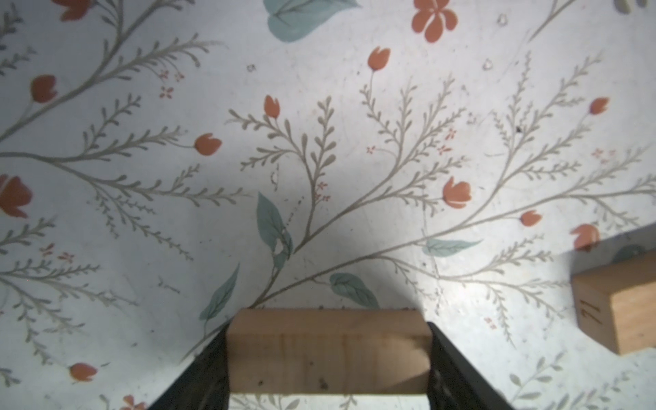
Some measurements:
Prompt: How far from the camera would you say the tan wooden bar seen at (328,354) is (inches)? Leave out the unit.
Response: 3.3

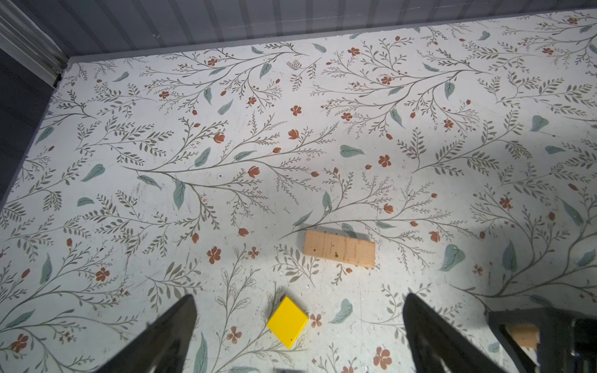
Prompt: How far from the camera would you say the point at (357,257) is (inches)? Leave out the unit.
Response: 8.7

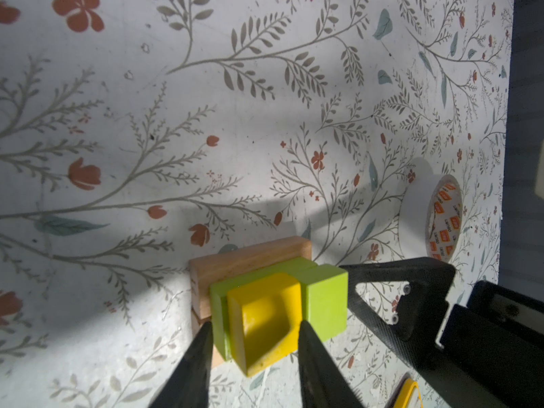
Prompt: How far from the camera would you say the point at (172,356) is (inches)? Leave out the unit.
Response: 4.6

